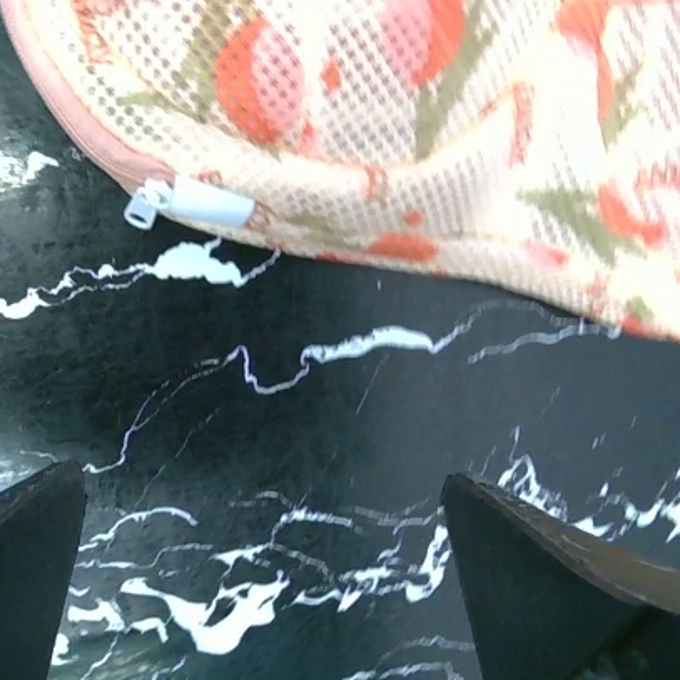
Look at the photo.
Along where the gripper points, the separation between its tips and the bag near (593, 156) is 4 in.
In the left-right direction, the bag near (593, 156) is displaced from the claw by 4 in to the right.
